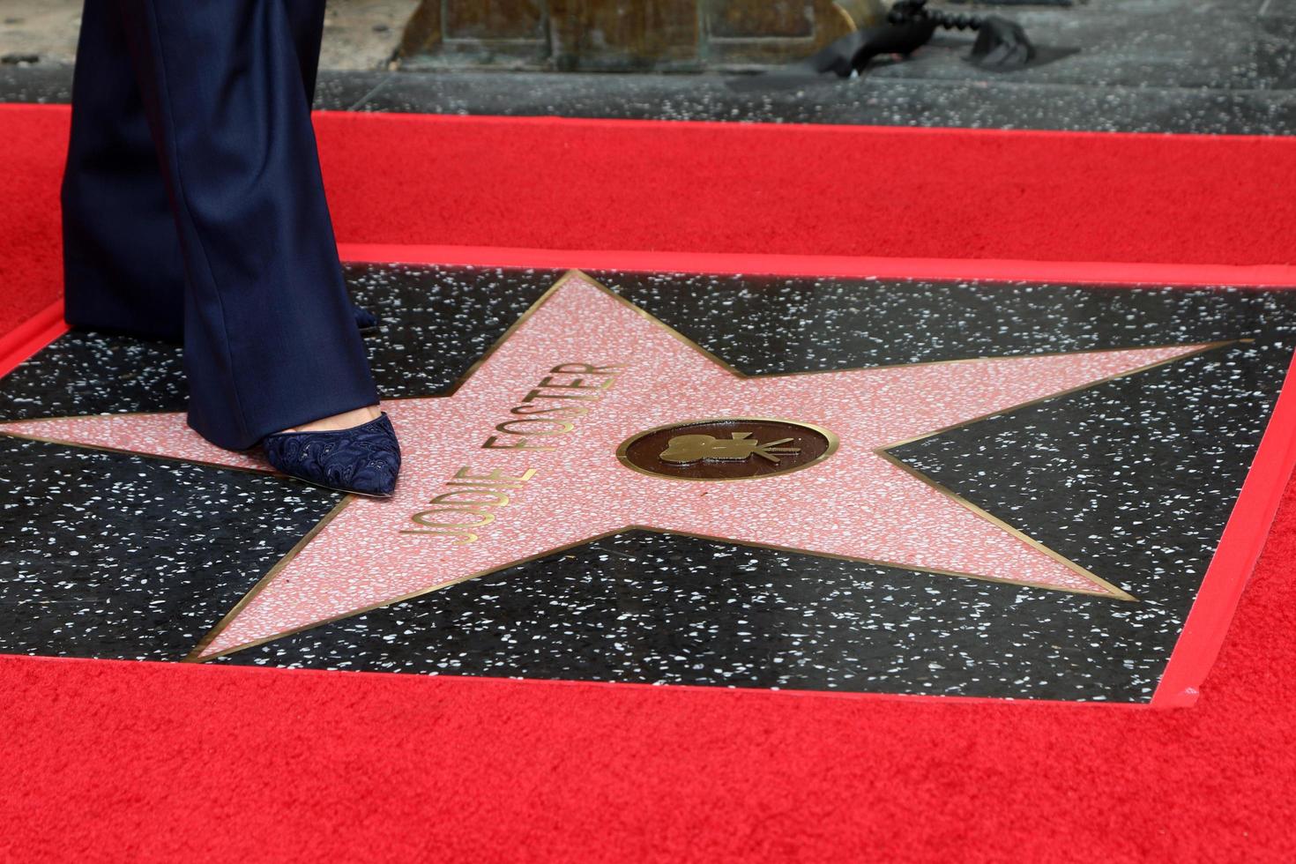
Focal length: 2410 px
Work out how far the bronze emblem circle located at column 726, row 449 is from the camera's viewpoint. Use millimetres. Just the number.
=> 1653
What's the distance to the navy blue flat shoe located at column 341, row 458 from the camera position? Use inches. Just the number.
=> 62.9
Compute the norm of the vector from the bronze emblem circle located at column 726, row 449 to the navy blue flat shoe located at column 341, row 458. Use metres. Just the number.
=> 0.263
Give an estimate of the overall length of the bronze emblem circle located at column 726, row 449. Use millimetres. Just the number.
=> 151
